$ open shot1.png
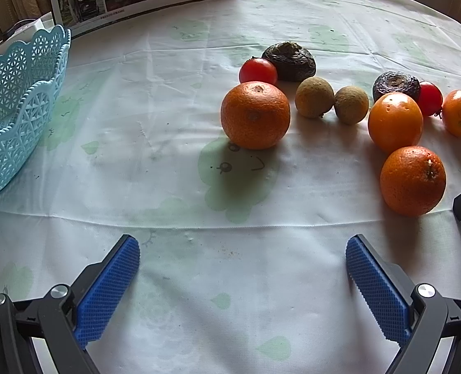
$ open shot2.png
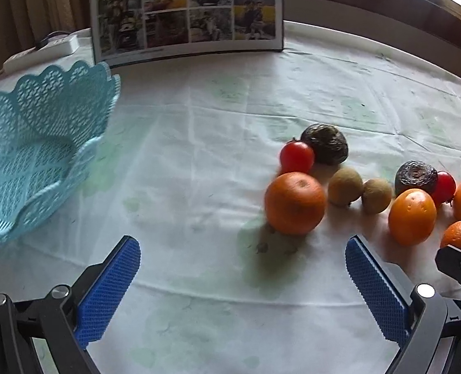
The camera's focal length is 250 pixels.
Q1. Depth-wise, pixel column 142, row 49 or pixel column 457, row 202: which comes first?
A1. pixel column 457, row 202

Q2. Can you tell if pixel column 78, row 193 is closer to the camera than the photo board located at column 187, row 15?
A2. yes

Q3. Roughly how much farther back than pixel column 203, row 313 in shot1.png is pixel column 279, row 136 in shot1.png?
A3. 1.3 inches

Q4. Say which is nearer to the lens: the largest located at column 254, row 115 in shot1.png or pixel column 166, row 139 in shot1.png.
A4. the largest located at column 254, row 115 in shot1.png

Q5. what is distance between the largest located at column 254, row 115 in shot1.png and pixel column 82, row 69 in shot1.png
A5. 8.1 inches

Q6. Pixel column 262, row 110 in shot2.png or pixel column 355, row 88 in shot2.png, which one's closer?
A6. pixel column 262, row 110 in shot2.png

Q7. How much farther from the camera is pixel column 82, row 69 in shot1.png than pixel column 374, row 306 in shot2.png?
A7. 5.3 inches

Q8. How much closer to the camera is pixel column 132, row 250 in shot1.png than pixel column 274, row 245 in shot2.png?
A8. 1.9 inches

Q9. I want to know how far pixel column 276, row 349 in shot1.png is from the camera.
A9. 3.6 inches

